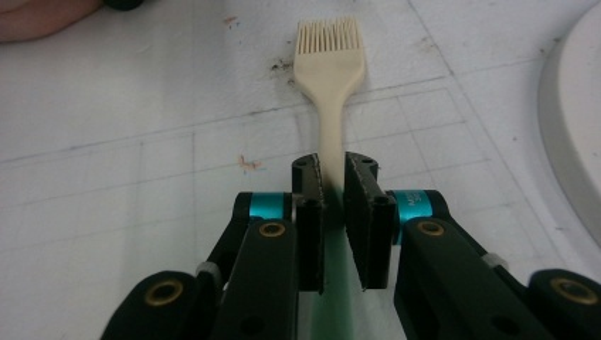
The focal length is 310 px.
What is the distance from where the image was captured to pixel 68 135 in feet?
0.478

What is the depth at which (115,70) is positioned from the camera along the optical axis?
0.539 ft

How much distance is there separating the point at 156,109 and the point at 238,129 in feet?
0.145

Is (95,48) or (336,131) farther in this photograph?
(95,48)

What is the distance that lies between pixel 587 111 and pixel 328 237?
0.115 m

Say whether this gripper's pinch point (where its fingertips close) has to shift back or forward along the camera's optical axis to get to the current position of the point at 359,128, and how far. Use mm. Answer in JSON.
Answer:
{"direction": "forward", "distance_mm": 24}

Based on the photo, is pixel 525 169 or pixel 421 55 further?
pixel 421 55

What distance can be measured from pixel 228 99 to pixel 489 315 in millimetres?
133

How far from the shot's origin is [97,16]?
0.188 meters

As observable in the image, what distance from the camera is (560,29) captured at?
0.158 meters

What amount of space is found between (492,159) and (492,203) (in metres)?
0.020

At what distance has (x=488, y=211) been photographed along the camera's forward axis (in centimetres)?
11.5

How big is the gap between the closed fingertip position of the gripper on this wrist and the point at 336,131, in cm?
2.4

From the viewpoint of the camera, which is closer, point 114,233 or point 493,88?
point 114,233

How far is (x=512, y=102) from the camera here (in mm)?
138

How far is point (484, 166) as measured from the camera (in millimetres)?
124

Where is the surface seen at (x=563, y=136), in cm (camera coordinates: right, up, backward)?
(10.2, 1.3, -11.8)

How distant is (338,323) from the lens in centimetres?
9.8

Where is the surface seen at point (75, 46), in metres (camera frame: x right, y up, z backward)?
(-0.129, 0.071, -0.176)

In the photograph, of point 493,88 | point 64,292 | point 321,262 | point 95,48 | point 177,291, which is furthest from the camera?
point 95,48

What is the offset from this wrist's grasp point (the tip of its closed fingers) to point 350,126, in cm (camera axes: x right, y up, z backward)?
(1.4, 2.5, -2.4)

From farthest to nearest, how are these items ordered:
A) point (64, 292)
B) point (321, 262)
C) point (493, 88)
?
point (493, 88), point (64, 292), point (321, 262)

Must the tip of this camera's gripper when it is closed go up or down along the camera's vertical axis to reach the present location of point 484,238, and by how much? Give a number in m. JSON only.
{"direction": "down", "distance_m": 0.018}

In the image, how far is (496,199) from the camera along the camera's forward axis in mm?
117

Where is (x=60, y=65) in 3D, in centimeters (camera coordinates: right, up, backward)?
(-13.3, 5.7, -16.9)

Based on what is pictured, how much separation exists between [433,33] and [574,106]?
7.4 centimetres
